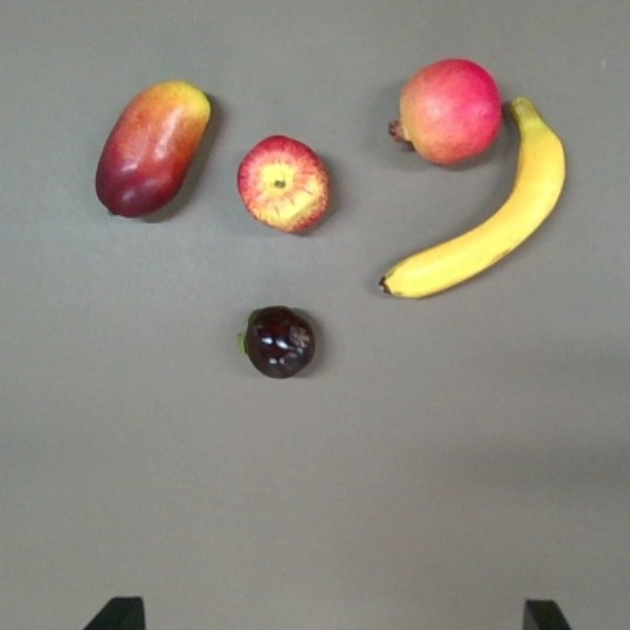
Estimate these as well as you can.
Exceeds 0.047m in width: the rounder red fruit @ (448,111)? Return a boolean.
Answer: true
Not the length, the width: how wide is the dark fruit @ (278,341) in meters?
Answer: 0.059
Measure the straight-line distance from the banana @ (513,224) to the rounder red fruit @ (448,111). Use meters.
Answer: 0.101
